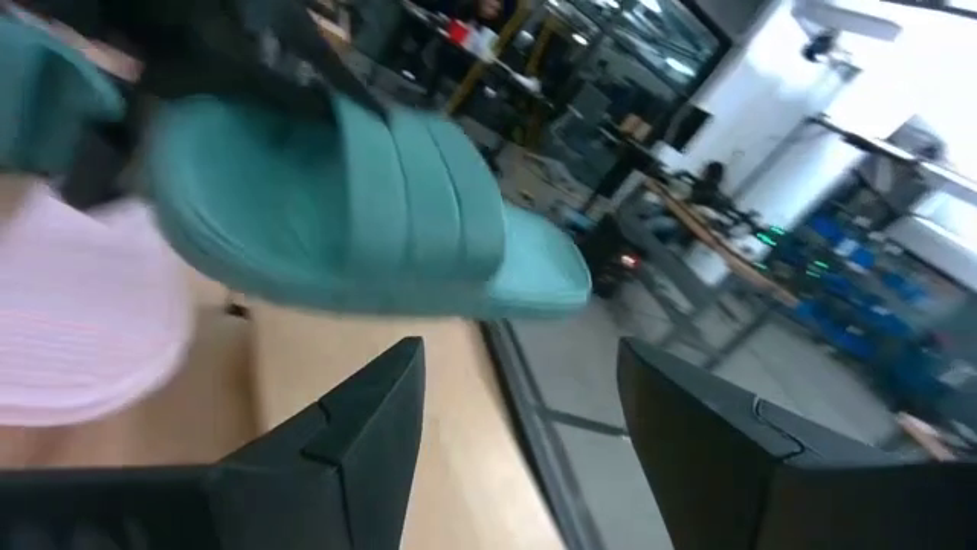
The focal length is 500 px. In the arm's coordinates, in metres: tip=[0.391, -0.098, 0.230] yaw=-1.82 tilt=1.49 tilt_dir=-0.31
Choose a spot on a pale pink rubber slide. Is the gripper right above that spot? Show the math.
Pale pink rubber slide: pixel (96, 307)
Spot straight below the gripper: below the picture
Gap right in the picture ≈ -0.142 m
Gap up in the picture ≈ 0.132 m
Picture right, in the arm's axes = (cos(yaw), sin(yaw)) = (cos(-1.82), sin(-1.82)) = (-0.247, -0.969)
Picture up, in the arm's axes = (-sin(yaw), cos(yaw)) = (0.969, -0.247)
Move = gap right × picture right + gap up × picture up = -0.142 × (-0.247, -0.969) + 0.132 × (0.969, -0.247) = (0.163, 0.105) m
Goal = tip + move = (0.391, -0.098) + (0.163, 0.105) = (0.554, 0.007) m
Length of the move = √(0.163² + 0.105²) = 0.194 m
Lined up (within 0.02 m)? 0.194 ≥ 0.02, so no
